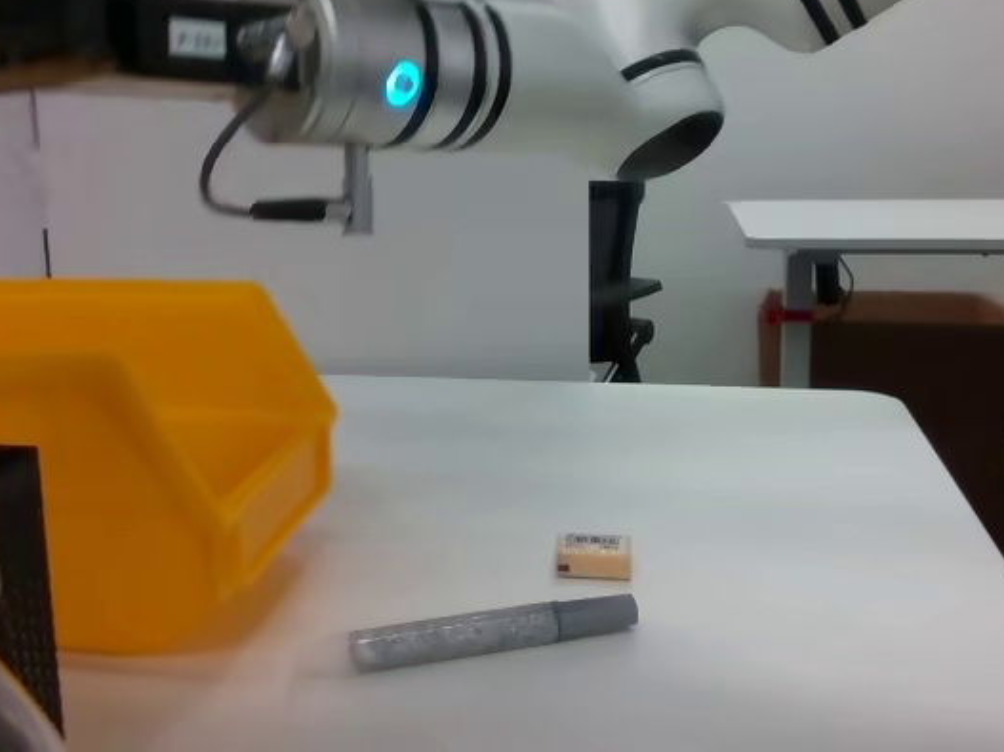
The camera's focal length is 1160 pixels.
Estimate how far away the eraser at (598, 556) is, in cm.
48.6
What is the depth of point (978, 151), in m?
2.611
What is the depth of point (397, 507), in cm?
57.6
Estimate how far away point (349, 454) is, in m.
0.658
